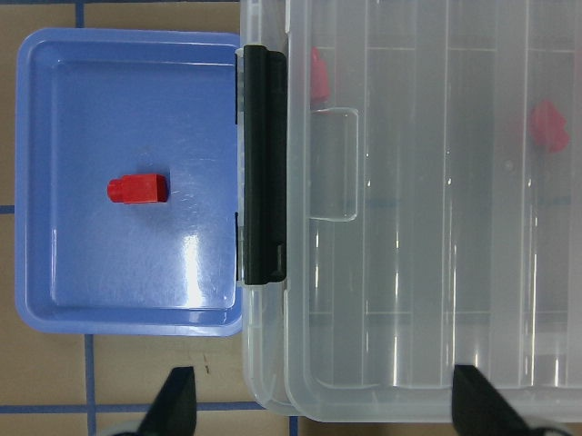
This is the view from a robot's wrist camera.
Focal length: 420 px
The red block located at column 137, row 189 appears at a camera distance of 45.8 cm.
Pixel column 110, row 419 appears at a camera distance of 49.4 cm.
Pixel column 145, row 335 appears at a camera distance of 46.9 cm.
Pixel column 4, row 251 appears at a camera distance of 48.7 cm.
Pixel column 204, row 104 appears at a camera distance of 48.4 cm.
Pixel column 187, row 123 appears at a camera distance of 48.5 cm.
